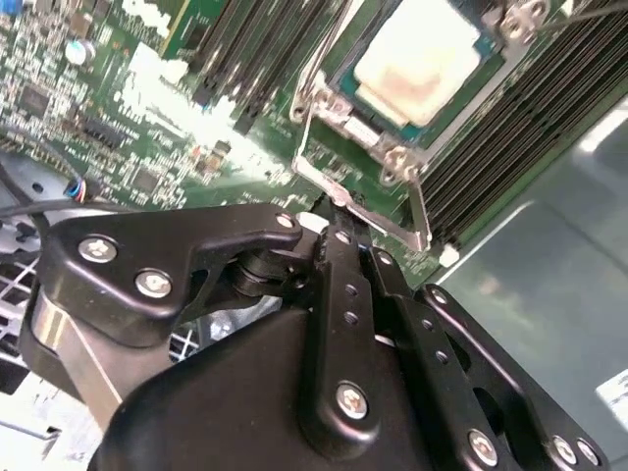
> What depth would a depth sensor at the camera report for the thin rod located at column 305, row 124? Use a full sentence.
The thin rod located at column 305, row 124 is at a depth of 183 mm.
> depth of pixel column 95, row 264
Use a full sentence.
In this image, the depth of pixel column 95, row 264 is roughly 66 mm.
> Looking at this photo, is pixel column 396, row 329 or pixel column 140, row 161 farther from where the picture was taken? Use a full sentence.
Comparing how far pixel column 396, row 329 and pixel column 140, row 161 are from the camera, the farther is pixel column 140, row 161.
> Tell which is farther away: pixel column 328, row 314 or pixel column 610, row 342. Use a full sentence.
Between pixel column 328, row 314 and pixel column 610, row 342, the object deeper in the scene is pixel column 610, row 342.
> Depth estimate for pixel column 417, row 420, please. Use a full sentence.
The estimated depth of pixel column 417, row 420 from the camera is 74 mm.
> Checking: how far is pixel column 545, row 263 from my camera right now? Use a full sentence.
Seen from the camera, pixel column 545, row 263 lies at a depth of 174 mm.
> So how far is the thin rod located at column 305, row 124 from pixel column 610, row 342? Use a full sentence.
Going straight from the thin rod located at column 305, row 124 to pixel column 610, row 342 covers 148 mm.
